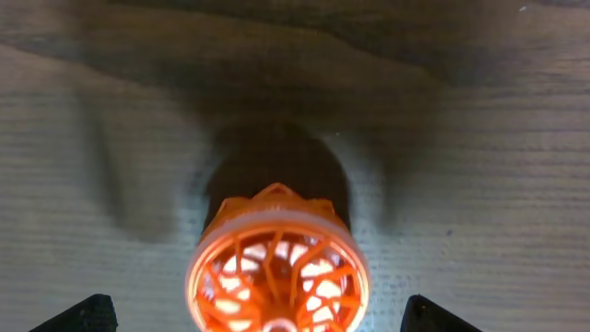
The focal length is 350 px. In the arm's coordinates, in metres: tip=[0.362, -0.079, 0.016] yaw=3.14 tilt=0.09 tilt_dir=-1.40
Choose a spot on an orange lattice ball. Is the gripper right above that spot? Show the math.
Orange lattice ball: at (277, 272)
Spot straight below the gripper: (248, 314)
Gap right in the picture ≈ 0.007 m
Gap up in the picture ≈ 0.015 m
Picture right, in the arm's axes = (cos(yaw), sin(yaw)) = (cos(3.14), sin(3.14)) = (-1.000, 0.002)
Picture up, in the arm's axes = (-sin(yaw), cos(yaw)) = (-0.002, -1.000)
Move = gap right × picture right + gap up × picture up = 0.007 × (-1.000, 0.002) + 0.015 × (-0.002, -1.000) = (-0.007, -0.015) m
Goal = tip + move = (0.362, -0.079) + (-0.007, -0.015) = (0.355, -0.094) m
Distance to move = √((-0.007)² + (-0.015)²) = 0.017 m
Lined up (within 0.02 m)? 0.017 < 0.02, so yes
